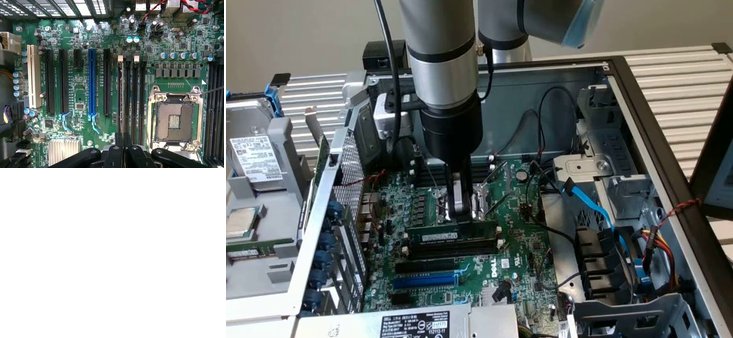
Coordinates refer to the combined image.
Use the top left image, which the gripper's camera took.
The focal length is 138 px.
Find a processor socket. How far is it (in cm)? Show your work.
Pixel: (174, 120)
Opposite edges: (147, 116), (202, 119)
Apparent size = sqrt((202 - 147)^2 + (119 - 116)^2) = 55 px
Real size ≈ 7.7 cm
Depth = focal length * real size / apparent size = 138 * 7.7 / 55 = 19.3 cm
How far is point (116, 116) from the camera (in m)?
0.199
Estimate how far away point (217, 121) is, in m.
0.190
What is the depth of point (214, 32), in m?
0.183
